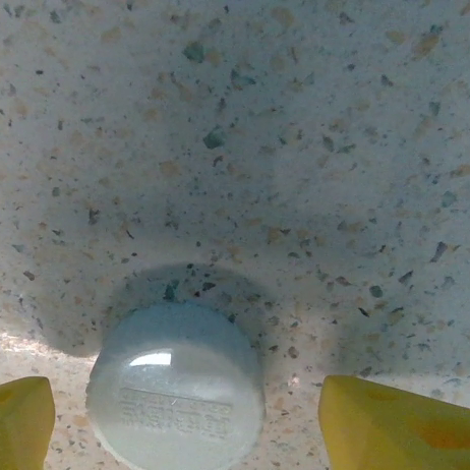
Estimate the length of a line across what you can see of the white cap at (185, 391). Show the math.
True span ≈ 3.8 cm
Edges: (87, 391), (261, 391)
Apparent span = 261 - 87 = 174 px
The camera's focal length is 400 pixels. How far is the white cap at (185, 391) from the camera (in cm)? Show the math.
Depth = focal length · true span / apparent span = 400 · 3.8 / 174 = 8.7 cm
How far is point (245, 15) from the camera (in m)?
0.075
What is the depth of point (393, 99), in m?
0.078
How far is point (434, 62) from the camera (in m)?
0.075
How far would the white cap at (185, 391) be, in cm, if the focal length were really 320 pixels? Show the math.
Depth = focal length · true span / apparent span = 320 · 3.8 / 174 = 7.0 cm
